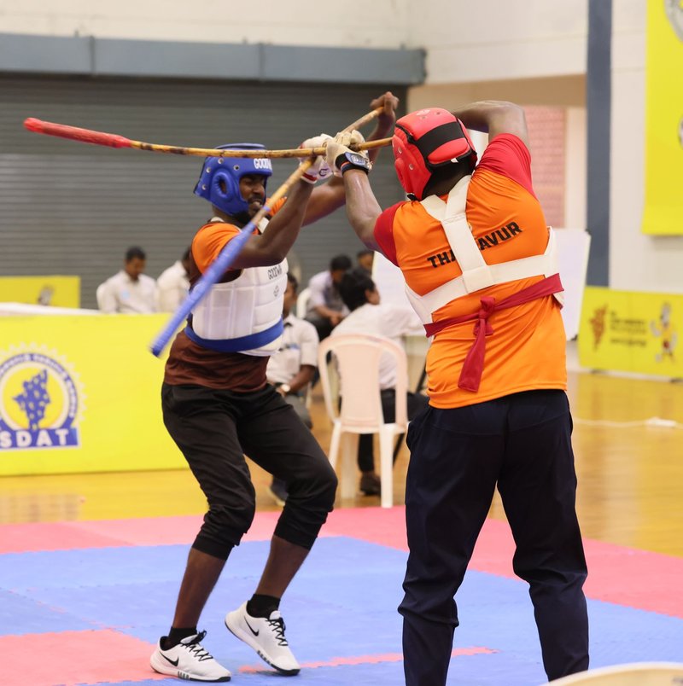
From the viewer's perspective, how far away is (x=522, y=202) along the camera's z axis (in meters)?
5.41

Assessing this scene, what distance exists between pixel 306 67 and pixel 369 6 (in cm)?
136

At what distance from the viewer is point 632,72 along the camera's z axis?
75.4ft

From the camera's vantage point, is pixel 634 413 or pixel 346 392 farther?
pixel 634 413

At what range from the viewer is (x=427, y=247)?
5.43m

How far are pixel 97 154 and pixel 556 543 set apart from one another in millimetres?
21556

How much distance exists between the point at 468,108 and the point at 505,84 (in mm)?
21506

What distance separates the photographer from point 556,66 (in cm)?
2480

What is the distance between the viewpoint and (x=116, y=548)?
33.6 ft

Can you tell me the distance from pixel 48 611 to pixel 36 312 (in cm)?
662

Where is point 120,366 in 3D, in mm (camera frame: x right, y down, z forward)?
(-1578, 168, 13718)

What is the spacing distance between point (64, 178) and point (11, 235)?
1.13 metres

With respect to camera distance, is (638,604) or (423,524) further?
(638,604)

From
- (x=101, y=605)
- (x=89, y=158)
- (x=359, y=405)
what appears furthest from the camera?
(x=89, y=158)

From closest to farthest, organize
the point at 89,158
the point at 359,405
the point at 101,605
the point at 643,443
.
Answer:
the point at 101,605 < the point at 359,405 < the point at 643,443 < the point at 89,158

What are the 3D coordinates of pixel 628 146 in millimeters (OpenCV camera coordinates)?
(3484, -2386, 23257)

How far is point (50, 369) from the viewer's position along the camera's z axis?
1344 cm

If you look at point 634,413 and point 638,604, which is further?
point 634,413

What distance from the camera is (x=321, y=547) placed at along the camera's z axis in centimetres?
1027

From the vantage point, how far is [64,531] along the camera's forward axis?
1089 cm

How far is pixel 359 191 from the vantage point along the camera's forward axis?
5.82 metres

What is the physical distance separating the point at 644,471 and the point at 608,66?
10760mm

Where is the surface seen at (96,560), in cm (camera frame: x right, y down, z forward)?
(-125, 111, 981)
